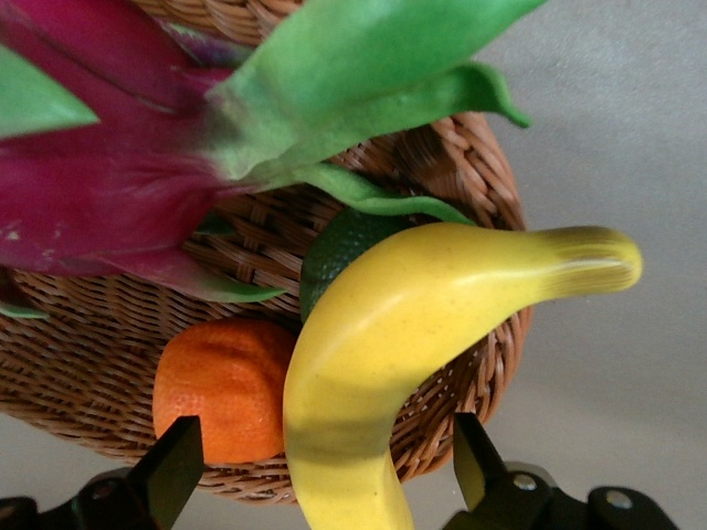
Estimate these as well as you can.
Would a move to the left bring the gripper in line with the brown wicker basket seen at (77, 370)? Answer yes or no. Yes.
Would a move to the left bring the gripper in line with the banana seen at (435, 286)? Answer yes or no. No.
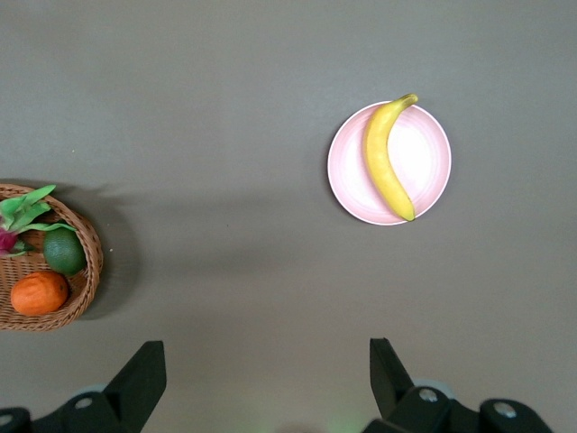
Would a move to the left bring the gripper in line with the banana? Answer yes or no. No.
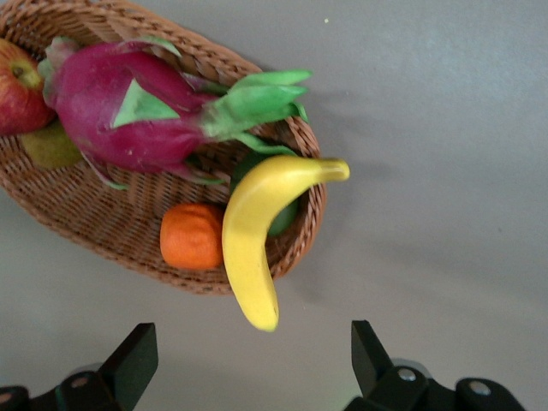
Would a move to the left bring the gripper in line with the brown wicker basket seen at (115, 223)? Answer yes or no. Yes.
